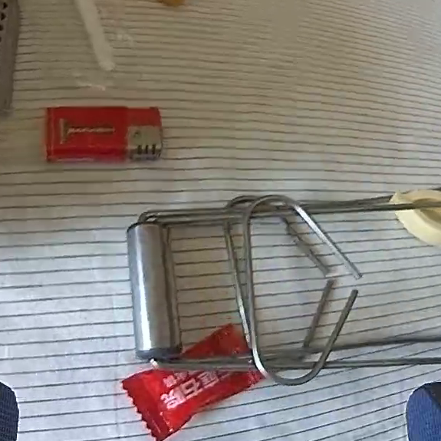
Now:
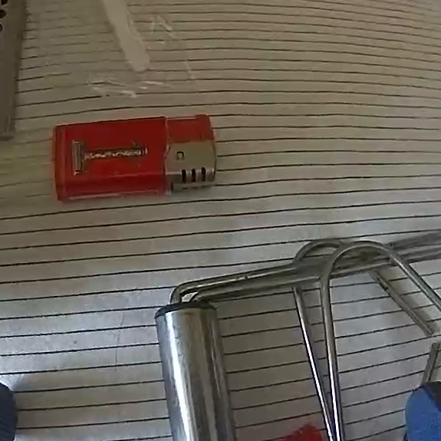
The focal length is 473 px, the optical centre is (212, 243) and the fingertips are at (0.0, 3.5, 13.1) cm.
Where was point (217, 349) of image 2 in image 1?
[169, 259]
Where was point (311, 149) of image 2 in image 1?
[235, 136]
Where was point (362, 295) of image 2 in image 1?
[274, 242]
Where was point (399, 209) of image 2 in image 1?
[297, 184]
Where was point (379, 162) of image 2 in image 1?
[285, 149]
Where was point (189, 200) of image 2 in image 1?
[142, 167]
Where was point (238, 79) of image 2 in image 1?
[182, 81]
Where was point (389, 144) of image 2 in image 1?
[296, 136]
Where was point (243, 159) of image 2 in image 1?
[183, 140]
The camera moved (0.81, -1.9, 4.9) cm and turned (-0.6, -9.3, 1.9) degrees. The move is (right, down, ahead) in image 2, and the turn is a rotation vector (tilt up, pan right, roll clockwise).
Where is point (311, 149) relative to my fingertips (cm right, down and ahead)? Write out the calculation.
In image 1: (235, 136)
Lens distortion: small
With the camera's turn undone = (235, 136) rotated by (0.6, 9.3, -1.9) degrees = (310, 126)
Disparity in y = 126 - 149 = -23 px
Pixels from centre = 126 - 243 = -117 px
Depth = (focal length * move down - pixels from centre * move ahead) / disparity = (473 * (-1.9) - (-117) * 4.9) / (-23) = (-898.7 - (-573.3)) / (-23) = -325.4 / (-23) = 14.1 cm
Right of the camera = (x - centre x) * depth / focal length = (311 - 212) * 14.1 / 473 = 3.0 cm
Down from the camera = (y - centre y) * depth / focal length = (149 - 243) * 14.1 / 473 = -2.8 cm
Offset = (right, down, depth) - fingertips = (3.0, -2.8, 14.1) - (0.0, 3.5, 13.1) = (3.0, -6.3, 1.0) cm
Is that point where the fingertips would close? no
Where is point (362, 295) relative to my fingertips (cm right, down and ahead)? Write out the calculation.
In image 1: (274, 242)
Lens distortion: small
With the camera's turn undone = (274, 242) rotated by (0.6, 9.3, -1.9) degrees = (354, 233)
Disparity in y = 233 - 295 = -62 px
Pixels from centre = 233 - 243 = -10 px
Depth = (focal length * move down - pixels from centre * move ahead) / disparity = (473 * (-1.9) - (-10) * 4.9) / (-62) = (-898.7 - (-49)) / (-62) = -849.7 / (-62) = 13.7 cm
Right of the camera ~ 4.5 cm
Down from the camera ~ 1.6 cm
Offset = (right, down, depth) - fingertips = (4.5, 1.6, 13.7) - (0.0, 3.5, 13.1) = (4.5, -1.9, 0.6) cm
Is that point where the fingertips would close? maybe
